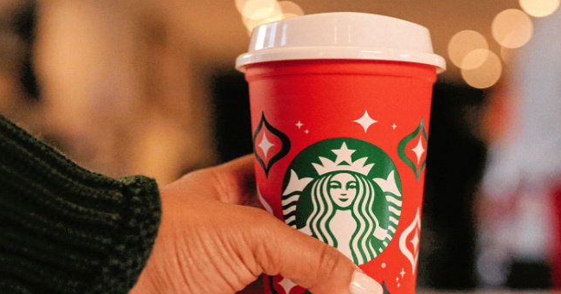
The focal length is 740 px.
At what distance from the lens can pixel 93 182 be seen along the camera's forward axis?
56 cm

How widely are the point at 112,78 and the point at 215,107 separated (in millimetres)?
4759

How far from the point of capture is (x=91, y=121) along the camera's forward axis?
648cm

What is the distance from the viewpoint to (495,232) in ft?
10.9

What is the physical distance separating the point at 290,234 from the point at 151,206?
101 millimetres

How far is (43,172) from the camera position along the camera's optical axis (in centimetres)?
54

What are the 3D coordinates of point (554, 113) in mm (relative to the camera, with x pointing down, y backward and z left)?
(-100, -2133, -810)

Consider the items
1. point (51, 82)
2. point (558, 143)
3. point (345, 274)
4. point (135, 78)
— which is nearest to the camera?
point (345, 274)

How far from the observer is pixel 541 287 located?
9.52 ft

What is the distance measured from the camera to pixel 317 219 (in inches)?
22.2

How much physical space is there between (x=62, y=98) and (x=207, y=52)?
409 cm

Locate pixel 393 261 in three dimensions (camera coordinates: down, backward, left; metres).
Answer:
(0.09, -0.58, -0.09)

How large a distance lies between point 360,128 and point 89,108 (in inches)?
241

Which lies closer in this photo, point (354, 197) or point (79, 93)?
point (354, 197)

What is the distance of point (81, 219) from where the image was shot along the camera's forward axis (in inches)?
20.8

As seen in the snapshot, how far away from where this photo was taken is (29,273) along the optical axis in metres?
0.52

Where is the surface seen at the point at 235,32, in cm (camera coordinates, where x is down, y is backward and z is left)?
(-139, -916, 53)

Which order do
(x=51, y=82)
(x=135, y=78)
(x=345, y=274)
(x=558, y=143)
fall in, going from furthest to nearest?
(x=135, y=78)
(x=51, y=82)
(x=558, y=143)
(x=345, y=274)

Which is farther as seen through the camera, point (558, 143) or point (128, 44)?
point (128, 44)

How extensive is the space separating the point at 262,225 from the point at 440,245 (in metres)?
5.92

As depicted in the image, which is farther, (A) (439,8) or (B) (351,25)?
(A) (439,8)

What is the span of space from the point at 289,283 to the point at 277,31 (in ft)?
0.66

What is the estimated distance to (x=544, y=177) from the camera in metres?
2.20
